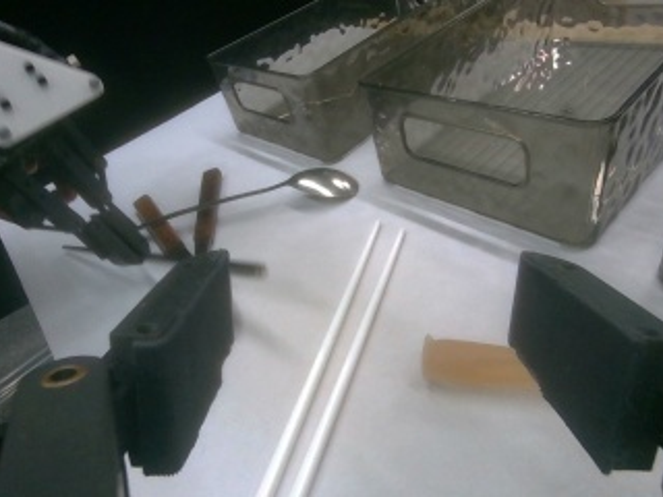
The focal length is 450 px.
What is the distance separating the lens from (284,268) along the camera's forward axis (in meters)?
0.291

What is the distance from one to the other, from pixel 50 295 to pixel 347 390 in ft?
0.819

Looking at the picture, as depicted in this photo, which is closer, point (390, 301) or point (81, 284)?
point (390, 301)

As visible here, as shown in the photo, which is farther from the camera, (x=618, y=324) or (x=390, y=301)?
(x=390, y=301)

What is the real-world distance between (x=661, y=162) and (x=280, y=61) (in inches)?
13.86

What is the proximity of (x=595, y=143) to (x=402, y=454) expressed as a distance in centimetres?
15.9

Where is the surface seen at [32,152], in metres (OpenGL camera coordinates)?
(-0.177, 0.057, -0.264)

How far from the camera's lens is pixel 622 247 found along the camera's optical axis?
0.235 metres

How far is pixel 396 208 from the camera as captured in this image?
0.308 metres

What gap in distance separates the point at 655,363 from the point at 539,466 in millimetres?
128

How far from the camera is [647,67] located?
13.94 inches

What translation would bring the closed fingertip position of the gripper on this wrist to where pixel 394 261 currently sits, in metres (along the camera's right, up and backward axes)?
(0.029, -0.001, -0.157)

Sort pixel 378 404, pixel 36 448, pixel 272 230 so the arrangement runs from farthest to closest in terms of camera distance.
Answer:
pixel 272 230, pixel 378 404, pixel 36 448

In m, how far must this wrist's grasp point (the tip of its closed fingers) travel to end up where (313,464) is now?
0.118

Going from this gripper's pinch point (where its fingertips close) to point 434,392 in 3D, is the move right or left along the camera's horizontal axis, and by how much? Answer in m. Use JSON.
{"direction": "right", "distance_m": 0.037}

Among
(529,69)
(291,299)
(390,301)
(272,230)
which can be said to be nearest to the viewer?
(390,301)

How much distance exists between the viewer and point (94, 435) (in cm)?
5.5

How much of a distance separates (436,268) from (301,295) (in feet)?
0.263

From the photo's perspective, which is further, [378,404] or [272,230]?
[272,230]

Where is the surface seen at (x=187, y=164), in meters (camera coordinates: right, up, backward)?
(-0.139, 0.081, -0.436)

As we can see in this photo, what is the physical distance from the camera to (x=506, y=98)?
0.373m

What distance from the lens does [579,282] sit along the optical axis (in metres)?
0.082

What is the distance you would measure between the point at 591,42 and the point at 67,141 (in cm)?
43.7

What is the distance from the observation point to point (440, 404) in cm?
19.8

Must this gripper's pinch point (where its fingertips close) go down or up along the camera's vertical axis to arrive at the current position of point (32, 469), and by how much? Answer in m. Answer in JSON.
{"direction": "down", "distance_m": 0.018}

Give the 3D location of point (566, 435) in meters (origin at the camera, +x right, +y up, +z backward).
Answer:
(0.092, -0.073, -0.175)

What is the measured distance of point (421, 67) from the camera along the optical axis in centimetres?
32.3
